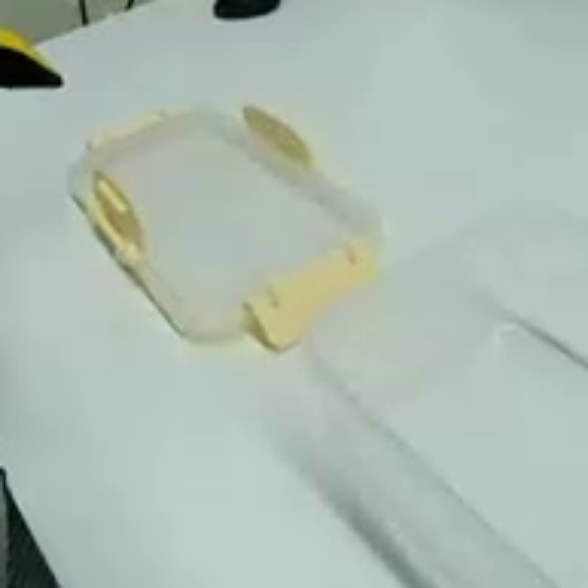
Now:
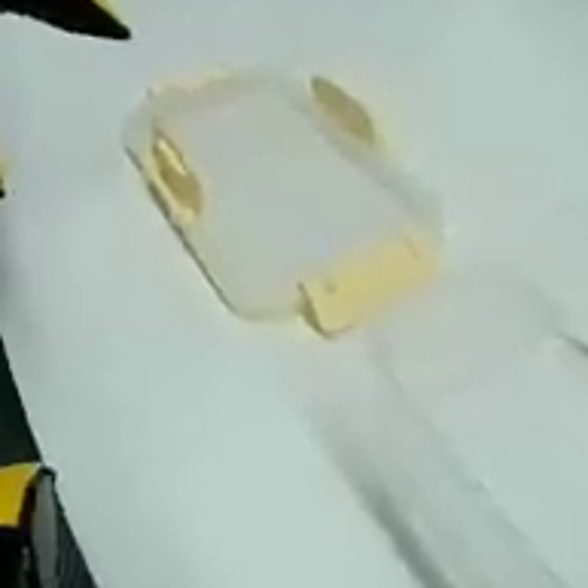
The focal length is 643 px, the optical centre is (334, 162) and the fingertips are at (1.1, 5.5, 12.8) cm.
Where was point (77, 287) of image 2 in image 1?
[33, 328]
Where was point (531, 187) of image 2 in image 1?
[468, 186]
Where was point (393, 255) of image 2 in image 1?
[334, 266]
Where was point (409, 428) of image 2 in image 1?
[368, 430]
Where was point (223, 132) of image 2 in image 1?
[161, 172]
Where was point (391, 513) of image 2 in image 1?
[365, 519]
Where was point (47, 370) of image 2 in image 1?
[9, 403]
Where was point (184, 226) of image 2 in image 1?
[131, 263]
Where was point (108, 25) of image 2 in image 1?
[42, 75]
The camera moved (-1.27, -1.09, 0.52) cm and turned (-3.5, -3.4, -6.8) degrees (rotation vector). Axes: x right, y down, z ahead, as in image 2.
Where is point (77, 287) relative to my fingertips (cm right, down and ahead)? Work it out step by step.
Match in image 1: (33, 328)
Lens distortion: too large to triangulate
Depth ~ 26.5 cm
Right of the camera ~ -11.4 cm
Down from the camera ~ 5.5 cm
From the fingertips = (right, down, depth) - fingertips = (-11.4, 5.5, 26.5) - (1.1, 5.5, 12.8) = (-12.5, 0.0, 13.7) cm
Between the fingers? no
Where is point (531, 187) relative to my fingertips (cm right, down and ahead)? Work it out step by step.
Match in image 1: (468, 186)
Lens distortion: too large to triangulate
Depth ~ 32.1 cm
Right of the camera ~ 10.2 cm
Down from the camera ~ 1.3 cm
From the fingertips = (right, down, depth) - fingertips = (10.2, 1.3, 32.1) - (1.1, 5.5, 12.8) = (9.1, -4.2, 19.3) cm
Between the fingers? no
